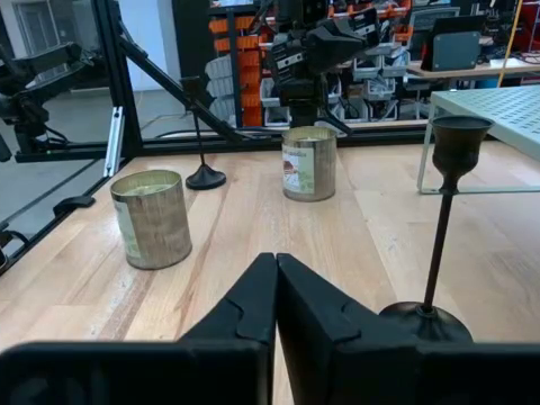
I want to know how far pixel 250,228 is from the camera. I'd estimate 46.0 centimeters.
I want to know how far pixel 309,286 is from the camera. I'd estimate 8.1 centimeters.
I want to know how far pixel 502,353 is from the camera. I'd estimate 3.6 centimeters.
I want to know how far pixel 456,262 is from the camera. I'd estimate 38.2 centimeters.
